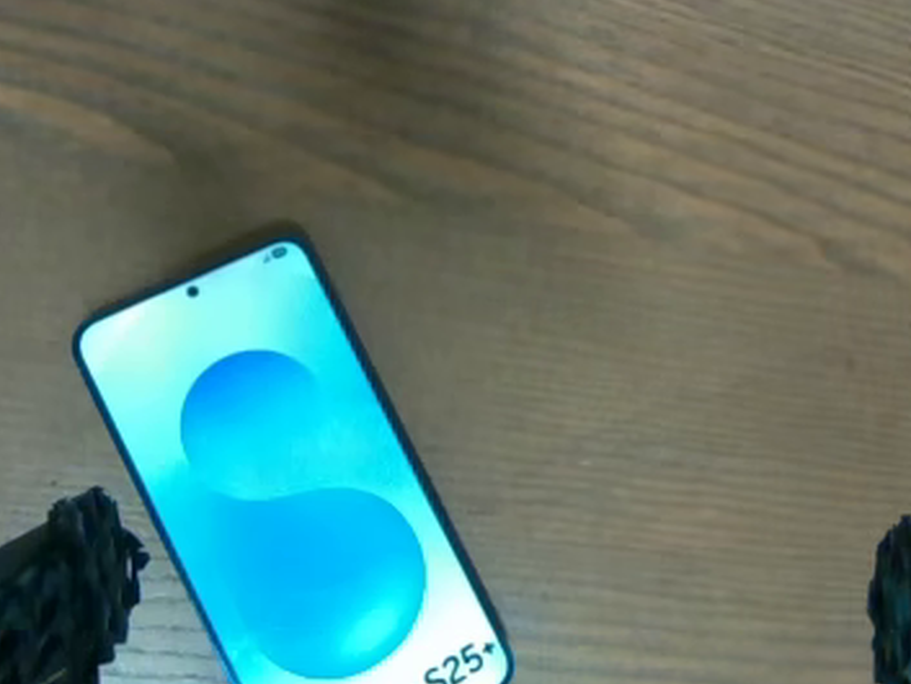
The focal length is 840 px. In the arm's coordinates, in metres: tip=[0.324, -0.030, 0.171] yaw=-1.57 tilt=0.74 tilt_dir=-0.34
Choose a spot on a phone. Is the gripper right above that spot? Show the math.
Phone: pixel (241, 396)
Where the gripper would land: (332, 502)
Gap right in the image ≈ -0.029 m
Gap up in the image ≈ 0.031 m
Image right, in the arm's axes = (cos(yaw), sin(yaw)) = (cos(-1.57), sin(-1.57)) = (0.001, -1.000)
Image up, in the arm's axes = (-sin(yaw), cos(yaw)) = (1.000, 0.001)
Move = gap right · image right + gap up · image up = -0.029 · (0.001, -1.000) + 0.031 · (1.000, 0.001) = (0.031, 0.029) m
Goal = tip + move = (0.324, -0.030) + (0.031, 0.029) = (0.355, -0.001) m
Distance to move = √(0.031² + 0.029²) = 0.042 m
Lined up (within 0.02 m)? 0.042 ≥ 0.02, so no
